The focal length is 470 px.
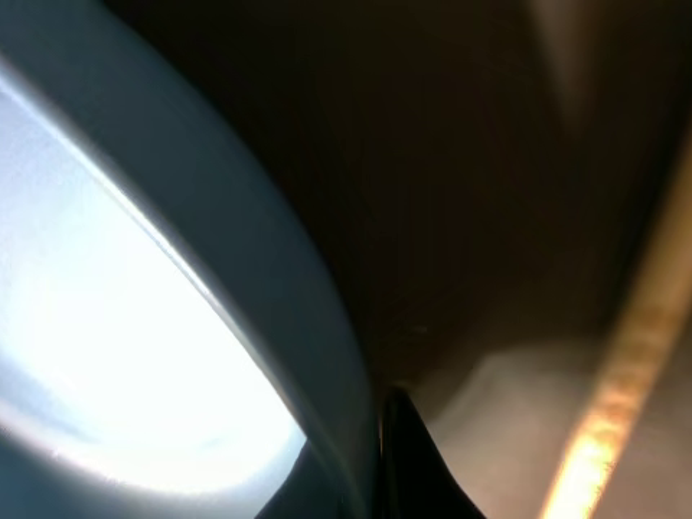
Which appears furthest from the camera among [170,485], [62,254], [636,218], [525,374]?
[170,485]

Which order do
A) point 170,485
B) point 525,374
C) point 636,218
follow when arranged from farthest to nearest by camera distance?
point 170,485, point 525,374, point 636,218

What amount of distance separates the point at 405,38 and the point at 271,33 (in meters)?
0.024

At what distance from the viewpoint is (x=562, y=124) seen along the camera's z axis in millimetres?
72

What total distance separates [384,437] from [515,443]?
1.81 inches

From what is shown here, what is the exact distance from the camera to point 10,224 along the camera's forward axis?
12.4 centimetres

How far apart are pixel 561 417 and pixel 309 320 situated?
60 mm

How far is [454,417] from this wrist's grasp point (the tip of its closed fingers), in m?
0.022

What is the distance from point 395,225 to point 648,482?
0.253 feet

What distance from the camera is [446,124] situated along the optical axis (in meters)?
0.079

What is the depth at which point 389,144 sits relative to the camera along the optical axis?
3.30 inches

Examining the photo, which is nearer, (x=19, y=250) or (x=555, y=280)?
(x=555, y=280)

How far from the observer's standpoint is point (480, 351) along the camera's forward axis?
0.315 ft

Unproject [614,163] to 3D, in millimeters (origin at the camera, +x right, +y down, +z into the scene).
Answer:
(43, -15, 71)

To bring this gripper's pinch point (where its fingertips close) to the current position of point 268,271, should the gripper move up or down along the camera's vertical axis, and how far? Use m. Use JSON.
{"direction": "up", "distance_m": 0.032}

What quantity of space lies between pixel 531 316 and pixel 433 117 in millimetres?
42

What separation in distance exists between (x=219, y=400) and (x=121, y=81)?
8.8 cm

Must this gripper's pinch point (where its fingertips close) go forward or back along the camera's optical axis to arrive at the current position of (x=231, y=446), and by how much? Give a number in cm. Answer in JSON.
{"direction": "forward", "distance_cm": 4.5}

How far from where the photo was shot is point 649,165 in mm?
70

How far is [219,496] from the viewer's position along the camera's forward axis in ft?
0.501

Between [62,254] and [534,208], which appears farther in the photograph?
[62,254]

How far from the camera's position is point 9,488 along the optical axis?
0.549 feet

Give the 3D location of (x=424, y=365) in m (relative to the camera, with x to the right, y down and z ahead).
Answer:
(0.018, 0.024, 0.103)

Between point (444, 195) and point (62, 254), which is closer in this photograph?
point (444, 195)

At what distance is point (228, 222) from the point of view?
2.85 inches

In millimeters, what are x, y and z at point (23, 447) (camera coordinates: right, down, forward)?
(-112, 66, 169)

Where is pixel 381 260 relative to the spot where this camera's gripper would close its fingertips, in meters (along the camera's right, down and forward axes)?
(0.001, -0.034, 0.000)
